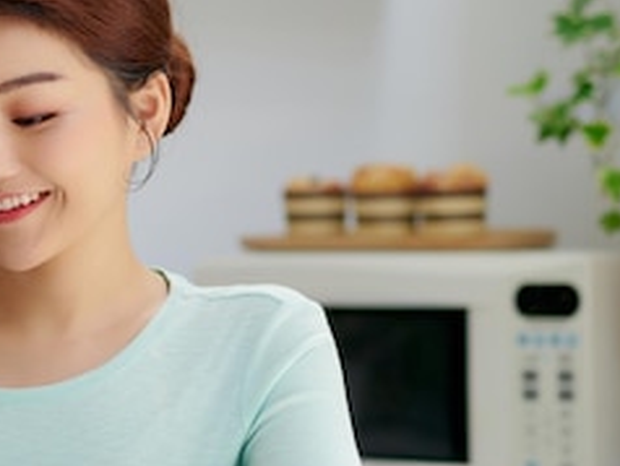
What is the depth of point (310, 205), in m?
3.086
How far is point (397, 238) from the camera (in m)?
3.006
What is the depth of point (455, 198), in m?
3.039
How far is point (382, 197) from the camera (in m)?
3.053
